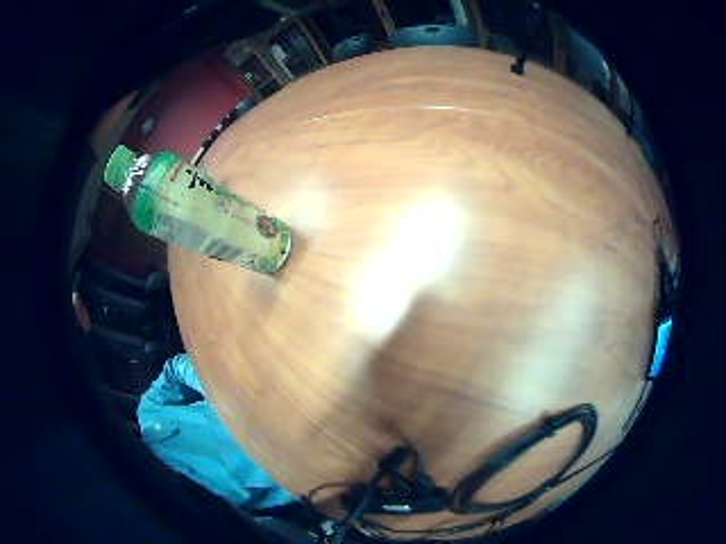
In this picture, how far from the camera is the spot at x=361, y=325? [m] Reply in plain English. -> About 0.128 m from the camera.
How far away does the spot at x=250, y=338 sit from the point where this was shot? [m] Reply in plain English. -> Around 0.168 m.
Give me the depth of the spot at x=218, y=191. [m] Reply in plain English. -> Approximately 0.107 m.
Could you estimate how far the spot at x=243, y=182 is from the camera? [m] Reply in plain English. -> Maybe 0.311 m.
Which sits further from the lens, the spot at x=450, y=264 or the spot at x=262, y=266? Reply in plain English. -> The more distant is the spot at x=262, y=266.
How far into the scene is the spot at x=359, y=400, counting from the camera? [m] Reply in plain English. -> Roughly 0.109 m from the viewpoint.
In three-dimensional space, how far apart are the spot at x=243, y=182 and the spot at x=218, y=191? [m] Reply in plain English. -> About 0.284 m apart.
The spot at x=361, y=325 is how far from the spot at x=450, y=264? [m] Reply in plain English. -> That's roughly 0.081 m.
